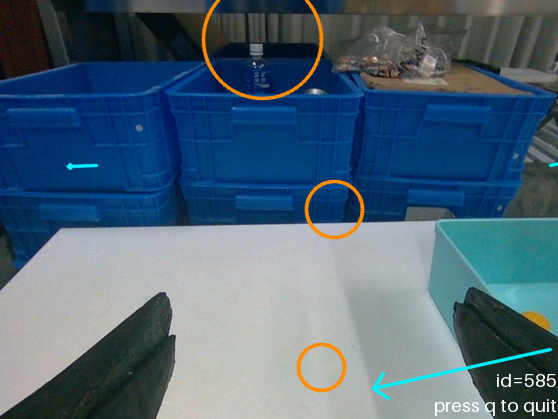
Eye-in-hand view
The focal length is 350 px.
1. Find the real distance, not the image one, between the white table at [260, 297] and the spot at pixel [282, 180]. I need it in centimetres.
24.1 cm
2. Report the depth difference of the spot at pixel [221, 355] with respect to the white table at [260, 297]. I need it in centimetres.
-7.8 cm
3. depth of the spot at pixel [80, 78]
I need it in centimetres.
79.9 cm
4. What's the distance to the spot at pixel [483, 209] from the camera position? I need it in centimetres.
68.2 cm
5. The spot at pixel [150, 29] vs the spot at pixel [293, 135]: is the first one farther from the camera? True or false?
True
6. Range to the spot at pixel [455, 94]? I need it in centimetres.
58.6 cm
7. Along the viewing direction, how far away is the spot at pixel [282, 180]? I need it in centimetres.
62.8 cm
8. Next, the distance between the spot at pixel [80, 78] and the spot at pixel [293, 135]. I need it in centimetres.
55.9 cm
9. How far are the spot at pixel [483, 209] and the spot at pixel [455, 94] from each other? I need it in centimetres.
23.4 cm
